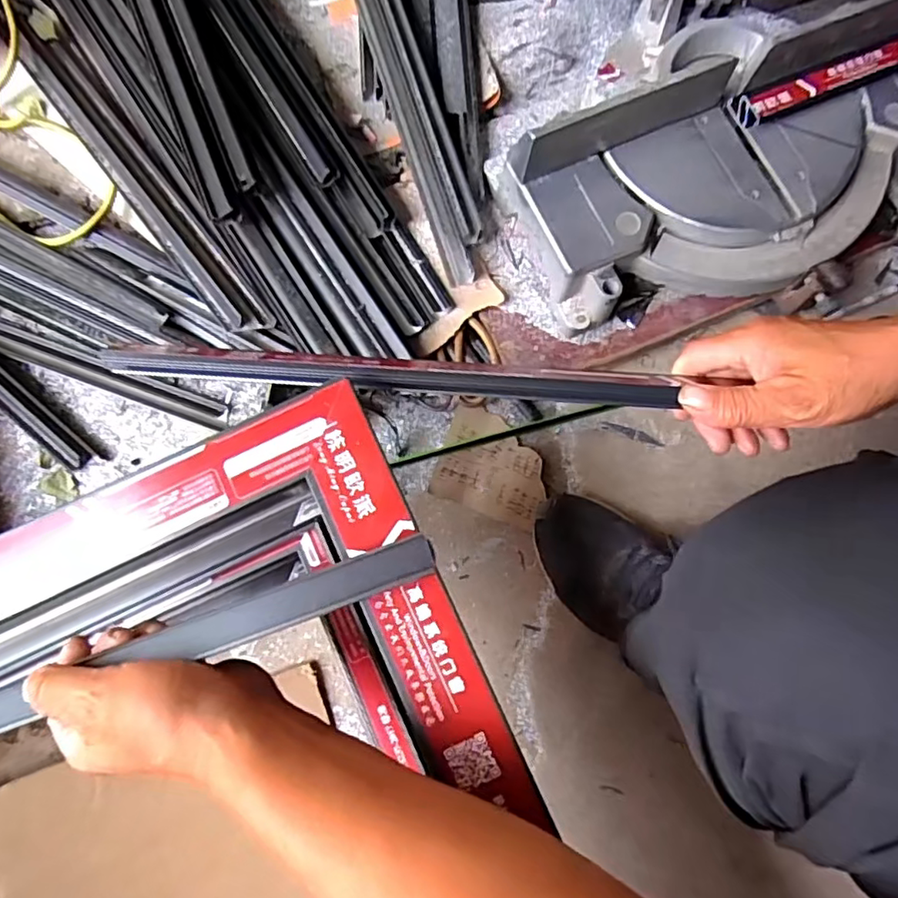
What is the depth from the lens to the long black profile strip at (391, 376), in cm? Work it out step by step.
Edges: (102, 354), (681, 395)
Real size parallel to the image plane ≈ 40.3 cm
Size in pixels = √((681 − 102)² + (395 − 354)²) = 580 px
Focal length ≈ 610 px
Depth = focal length × real size / size in pixels = 610 × 40.3 / 580 = 42.4 cm
